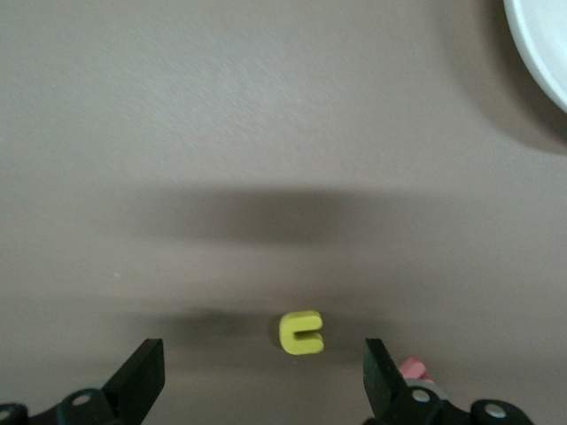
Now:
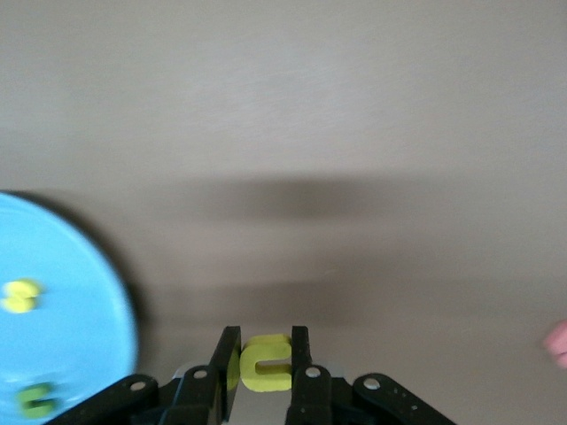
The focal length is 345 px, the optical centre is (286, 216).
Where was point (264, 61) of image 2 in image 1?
out of view
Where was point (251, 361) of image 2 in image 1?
moved
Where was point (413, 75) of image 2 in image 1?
[228, 33]
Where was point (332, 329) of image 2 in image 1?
[124, 352]
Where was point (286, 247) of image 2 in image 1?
[62, 240]
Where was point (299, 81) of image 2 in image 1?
[77, 21]
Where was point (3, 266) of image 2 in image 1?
out of view
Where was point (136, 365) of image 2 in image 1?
out of view
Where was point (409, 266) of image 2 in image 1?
[223, 277]
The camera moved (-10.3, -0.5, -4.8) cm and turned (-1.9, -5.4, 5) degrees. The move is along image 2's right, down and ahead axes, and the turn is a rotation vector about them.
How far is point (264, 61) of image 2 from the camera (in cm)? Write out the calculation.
Same point in image 1: out of view, so can't triangulate
Depth by eye: about 21.9 cm
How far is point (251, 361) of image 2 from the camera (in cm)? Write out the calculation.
Same point in image 1: it moved, so can't triangulate
Depth by eye: about 14.7 cm
